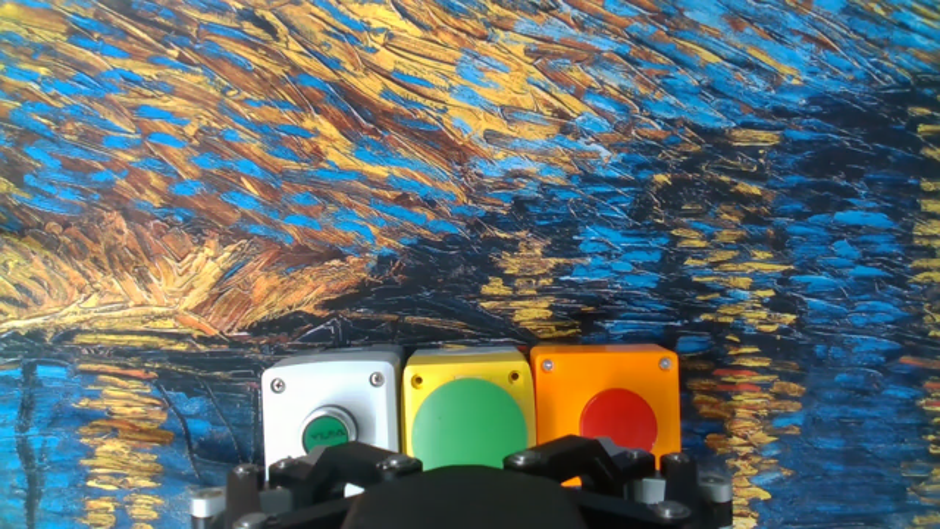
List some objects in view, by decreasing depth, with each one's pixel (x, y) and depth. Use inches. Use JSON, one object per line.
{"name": "white push button box", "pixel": [331, 397], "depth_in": 13.8}
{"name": "orange push button box", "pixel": [627, 396], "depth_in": 13.4}
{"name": "yellow push button box", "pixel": [461, 406], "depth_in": 13.4}

